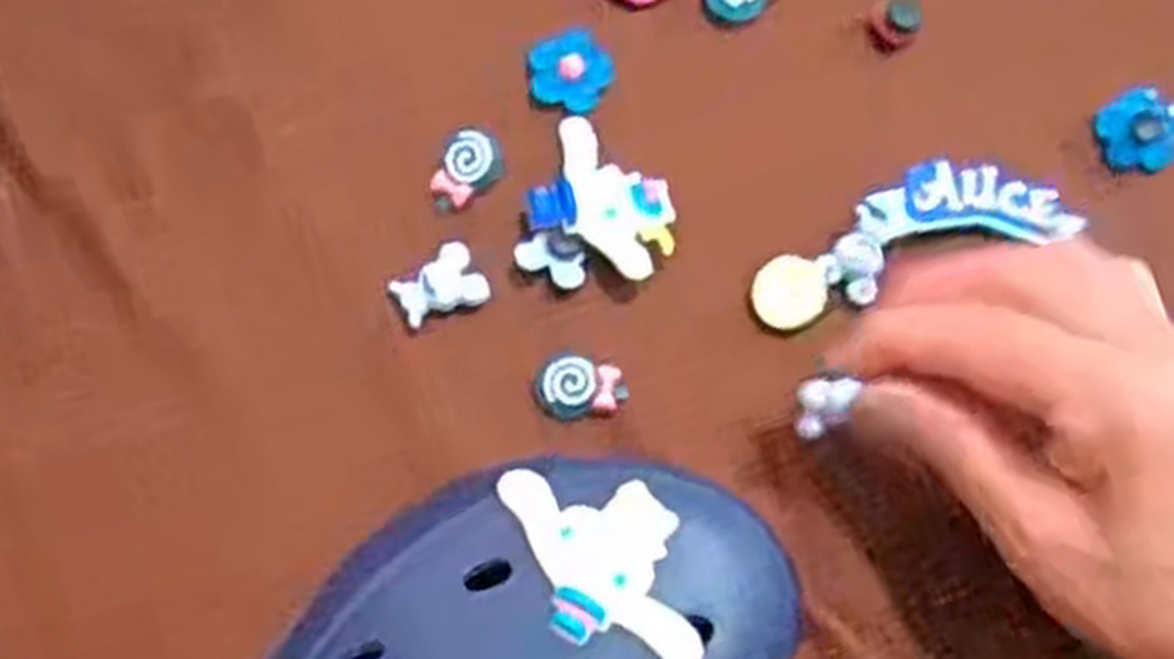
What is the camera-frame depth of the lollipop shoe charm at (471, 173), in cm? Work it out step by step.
Edges: (463, 128), (463, 209)
Actual size across the view ≈ 2.4 cm
Apparent size = 209 - 128 = 81 px
Focal length ≈ 1410 px
Depth = focal length · actual size / apparent size = 1410 · 2.4 / 81 = 41.8 cm
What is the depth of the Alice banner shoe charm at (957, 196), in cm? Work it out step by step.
Edges: (855, 218), (1084, 217)
Actual size across the view ≈ 6.8 cm
Apparent size = √((1084 - 855)² + (218 - 217)²) = 229 px
Depth = focal length · actual size / apparent size = 1410 · 6.8 / 229 = 41.9 cm
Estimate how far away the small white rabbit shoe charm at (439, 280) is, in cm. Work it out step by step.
Edges: (401, 318), (479, 269)
Actual size across the view ≈ 2.6 cm
Apparent size = √((479 - 401)² + (318 - 269)²) = 92 px
Depth = focal length · actual size / apparent size = 1410 · 2.6 / 92 = 39.8 cm
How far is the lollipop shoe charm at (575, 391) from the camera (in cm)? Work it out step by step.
Edges: (533, 390), (627, 390)
Actual size across the view ≈ 2.7 cm
Apparent size = 627 - 533 = 94 px
Depth = focal length · actual size / apparent size = 1410 · 2.7 / 94 = 40.5 cm
